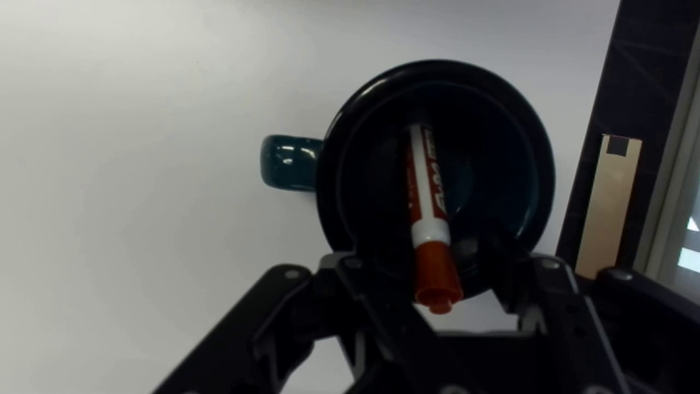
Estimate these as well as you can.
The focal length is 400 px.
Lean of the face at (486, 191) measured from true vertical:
3°
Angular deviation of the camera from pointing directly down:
7°
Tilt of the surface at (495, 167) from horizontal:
87°
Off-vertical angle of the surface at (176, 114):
90°
